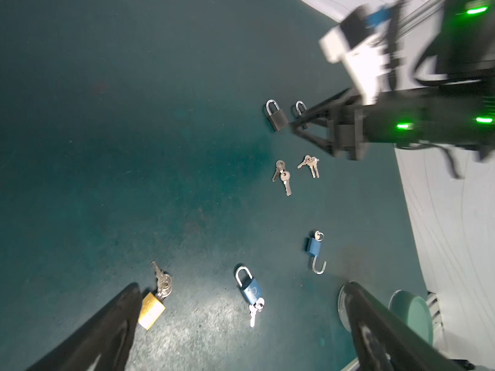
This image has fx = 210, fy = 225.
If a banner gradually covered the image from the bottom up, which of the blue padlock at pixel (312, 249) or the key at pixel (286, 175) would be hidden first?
the blue padlock
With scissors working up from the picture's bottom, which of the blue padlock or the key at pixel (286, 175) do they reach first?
the blue padlock
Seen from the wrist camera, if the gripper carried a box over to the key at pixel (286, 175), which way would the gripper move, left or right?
right
